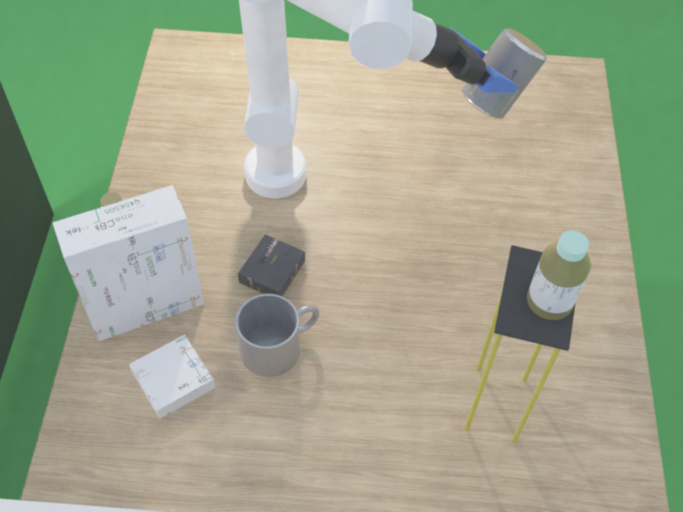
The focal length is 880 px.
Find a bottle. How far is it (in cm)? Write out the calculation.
Location: (560, 276)
Edges: (538, 264), (583, 284)
Span in pixels = √((583 − 538)² + (284 − 264)²) = 49 px
Physical span ≈ 5.1 cm
Distance from the camera = focal length × physical span / span in pixels = 880 × 5.1 / 49 = 91.6 cm
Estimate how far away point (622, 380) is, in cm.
126.8
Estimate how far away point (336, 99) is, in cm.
157.1
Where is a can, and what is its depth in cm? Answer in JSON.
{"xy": [512, 65], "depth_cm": 121.3}
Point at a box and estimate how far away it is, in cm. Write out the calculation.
Location: (131, 262)
Edges: (74, 282), (191, 244)
Span in pixels = √((191 − 74)² + (282 − 244)²) = 123 px
Physical span ≈ 16.1 cm
Distance from the camera = focal length × physical span / span in pixels = 880 × 16.1 / 123 = 115.2 cm
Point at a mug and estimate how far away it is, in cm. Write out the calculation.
Location: (270, 330)
Edges: (260, 375), (283, 297)
Span in pixels = √((283 − 260)² + (375 − 297)²) = 81 px
Physical span ≈ 11.6 cm
Distance from the camera = focal length × physical span / span in pixels = 880 × 11.6 / 81 = 126.0 cm
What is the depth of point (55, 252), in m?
2.138
